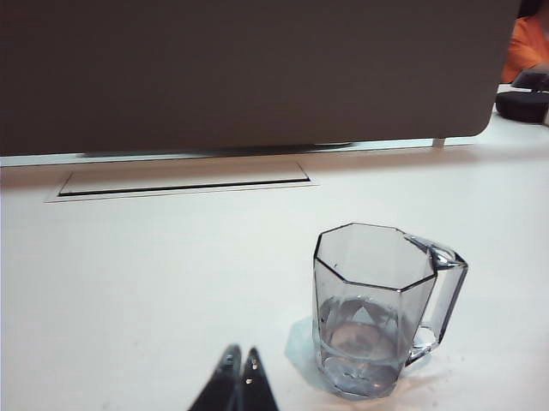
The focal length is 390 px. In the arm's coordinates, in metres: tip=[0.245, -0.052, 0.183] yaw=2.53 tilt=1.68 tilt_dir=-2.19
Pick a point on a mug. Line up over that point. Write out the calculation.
Mug: pixel (377, 309)
Spot straight below the gripper: below the picture
Gap right in the picture ≈ 0.066 m
Gap up in the picture ≈ 0.116 m
Picture right, in the arm's axes = (cos(yaw), sin(yaw)) = (cos(2.53), sin(2.53)) = (-0.819, 0.574)
Picture up, in the arm's axes = (-sin(yaw), cos(yaw)) = (-0.574, -0.819)
Move = gap right · picture right + gap up · picture up = 0.066 · (-0.819, 0.574) + 0.116 · (-0.574, -0.819) = (-0.121, -0.057) m
Target = tip + move = (0.245, -0.052) + (-0.121, -0.057) = (0.124, -0.109) m
Length of the move = √((-0.121)² + (-0.057)²) = 0.134 m
Already lined up (within 0.02 m)? 0.134 ≥ 0.02, so no
